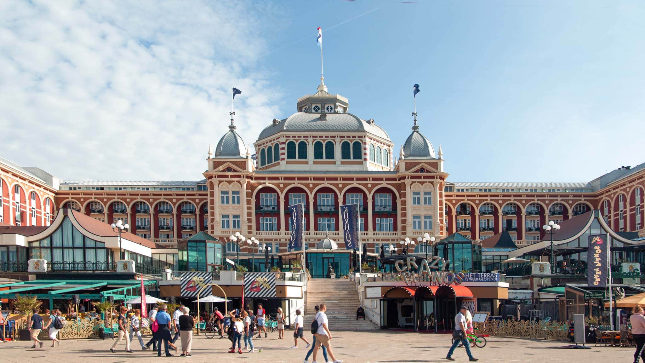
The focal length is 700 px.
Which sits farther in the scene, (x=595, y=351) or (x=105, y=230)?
(x=105, y=230)

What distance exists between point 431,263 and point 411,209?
28.3 metres

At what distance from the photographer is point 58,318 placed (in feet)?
95.7

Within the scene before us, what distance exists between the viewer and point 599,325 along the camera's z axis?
108 feet

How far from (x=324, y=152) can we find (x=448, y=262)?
35.4 meters

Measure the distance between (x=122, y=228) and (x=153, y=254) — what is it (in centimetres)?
1745

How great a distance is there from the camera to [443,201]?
75062 millimetres

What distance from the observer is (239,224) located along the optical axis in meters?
73.1

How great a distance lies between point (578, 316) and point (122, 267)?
3250 centimetres

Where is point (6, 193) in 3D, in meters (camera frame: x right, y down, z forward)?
(-31.54, 1.21, 69.62)

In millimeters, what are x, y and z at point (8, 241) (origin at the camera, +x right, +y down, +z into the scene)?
(-22964, 4386, 51000)

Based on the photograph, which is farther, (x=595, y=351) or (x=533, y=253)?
(x=533, y=253)

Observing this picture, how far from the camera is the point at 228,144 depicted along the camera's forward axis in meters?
75.0

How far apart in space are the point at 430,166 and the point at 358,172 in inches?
307

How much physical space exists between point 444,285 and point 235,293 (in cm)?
1494

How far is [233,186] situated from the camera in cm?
7338

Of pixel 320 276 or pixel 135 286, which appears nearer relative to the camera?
pixel 135 286

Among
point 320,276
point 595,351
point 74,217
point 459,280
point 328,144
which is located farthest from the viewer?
point 328,144

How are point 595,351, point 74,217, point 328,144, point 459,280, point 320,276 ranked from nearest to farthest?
point 595,351 < point 459,280 < point 74,217 < point 320,276 < point 328,144

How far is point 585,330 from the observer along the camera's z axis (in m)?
32.0

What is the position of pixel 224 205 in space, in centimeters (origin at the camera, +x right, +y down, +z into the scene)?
(-1027, 255, 7281)

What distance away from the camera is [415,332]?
4041cm

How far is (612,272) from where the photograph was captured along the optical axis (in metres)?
50.8
